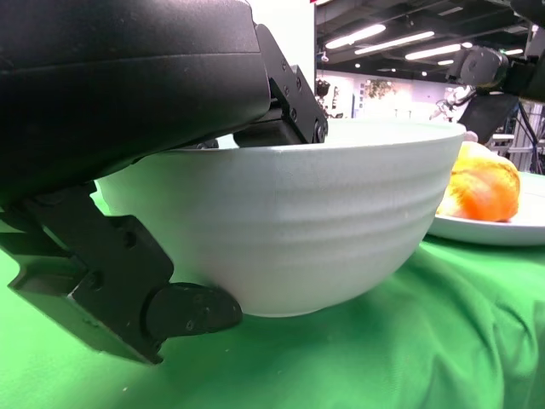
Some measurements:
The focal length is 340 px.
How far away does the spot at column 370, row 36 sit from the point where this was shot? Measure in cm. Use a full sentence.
The camera is separated from the spot at column 370, row 36 by 495 centimetres.

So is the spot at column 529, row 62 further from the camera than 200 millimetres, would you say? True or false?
true

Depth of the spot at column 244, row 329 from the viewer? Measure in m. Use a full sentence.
From the lens, the spot at column 244, row 329 is about 0.16 metres away.

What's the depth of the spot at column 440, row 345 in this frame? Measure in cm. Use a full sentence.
The distance from the camera to the spot at column 440, row 345 is 15 centimetres.

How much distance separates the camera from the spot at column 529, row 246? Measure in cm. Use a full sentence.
The spot at column 529, row 246 sits 27 centimetres from the camera.

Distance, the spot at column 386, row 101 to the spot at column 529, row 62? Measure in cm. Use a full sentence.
A straight line from the spot at column 386, row 101 to the spot at column 529, row 62 would be 537 centimetres long.

